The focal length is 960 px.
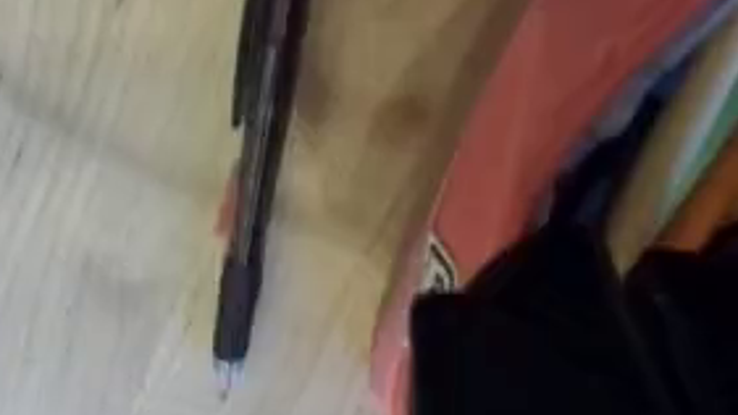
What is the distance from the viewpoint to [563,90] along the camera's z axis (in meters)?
0.201

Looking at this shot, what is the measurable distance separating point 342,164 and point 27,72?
0.089m

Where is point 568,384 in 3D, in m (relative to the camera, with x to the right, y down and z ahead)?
(0.030, 0.027, 0.143)

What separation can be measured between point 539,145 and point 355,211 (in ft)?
0.289

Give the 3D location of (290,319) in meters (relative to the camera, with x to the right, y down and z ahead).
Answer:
(-0.024, 0.035, 0.297)

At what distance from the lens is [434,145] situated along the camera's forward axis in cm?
27.5

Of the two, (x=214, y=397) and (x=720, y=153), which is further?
(x=214, y=397)

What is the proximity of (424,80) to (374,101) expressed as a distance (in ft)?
0.050

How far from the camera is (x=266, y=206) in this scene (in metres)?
0.277

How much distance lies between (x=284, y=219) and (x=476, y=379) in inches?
5.72

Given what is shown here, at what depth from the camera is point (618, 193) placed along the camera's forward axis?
232mm

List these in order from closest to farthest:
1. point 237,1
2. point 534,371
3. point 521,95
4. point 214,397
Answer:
point 534,371
point 521,95
point 237,1
point 214,397

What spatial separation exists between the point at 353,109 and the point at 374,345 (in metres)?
0.077

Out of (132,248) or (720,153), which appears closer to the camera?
(720,153)

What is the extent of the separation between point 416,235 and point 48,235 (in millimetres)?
108

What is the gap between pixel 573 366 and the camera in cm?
14.7

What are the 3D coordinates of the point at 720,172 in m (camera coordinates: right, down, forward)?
(0.089, -0.009, 0.238)

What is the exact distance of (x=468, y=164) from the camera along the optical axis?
0.793ft

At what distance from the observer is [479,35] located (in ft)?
0.859

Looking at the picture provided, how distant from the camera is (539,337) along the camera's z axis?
15.5 centimetres

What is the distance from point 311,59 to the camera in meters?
0.263

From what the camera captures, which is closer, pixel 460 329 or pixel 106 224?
pixel 460 329

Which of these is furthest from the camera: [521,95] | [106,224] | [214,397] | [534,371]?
[214,397]
